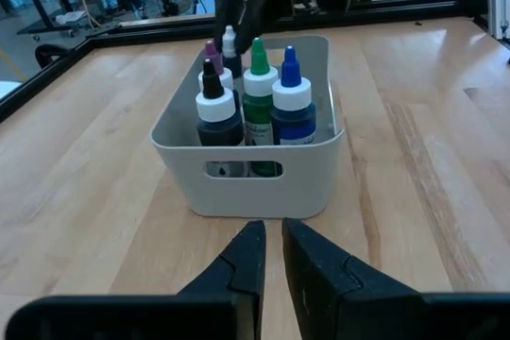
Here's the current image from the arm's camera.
Going by the hand-eye camera, the hand must shift toward the small green bottle up.
